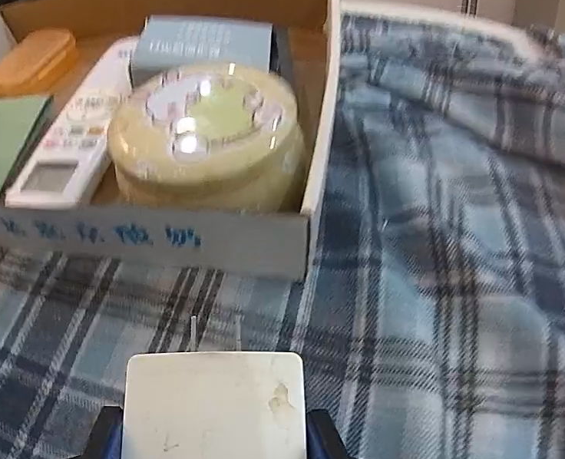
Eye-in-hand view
**Question:** Let me know the depth of the white square plug at [216, 447]. I need it in centimeters. Format: JSON
**Answer:** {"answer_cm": 10.0}

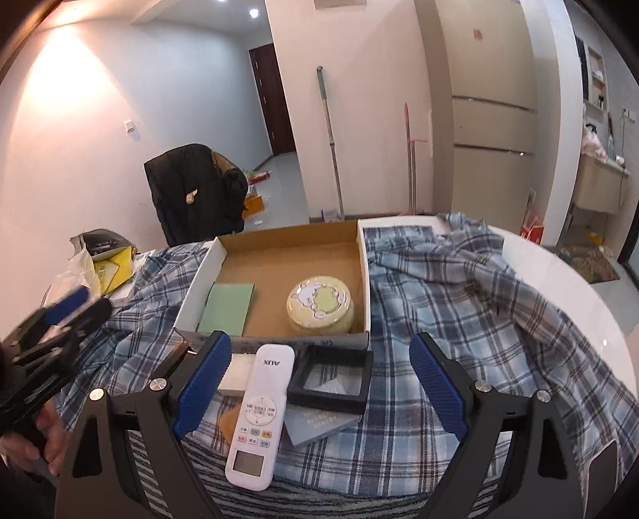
**Question:** Let me know the depth of pixel [507, 288]. I need it in centimeters. Format: JSON
**Answer:** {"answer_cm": 22.7}

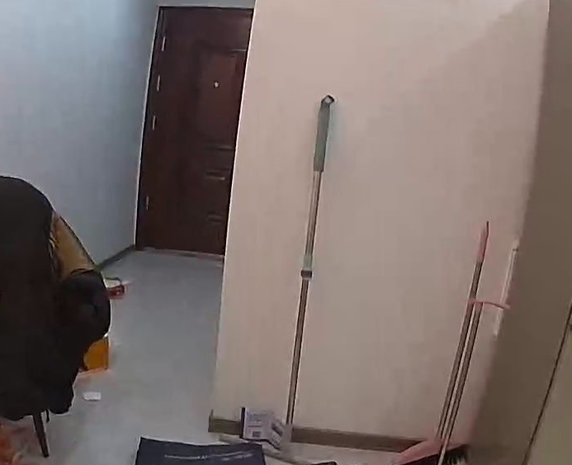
**Question:** Let me know the depth of pixel [180, 391]. I need it in centimeters. Format: JSON
**Answer:** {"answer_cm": 200.1}

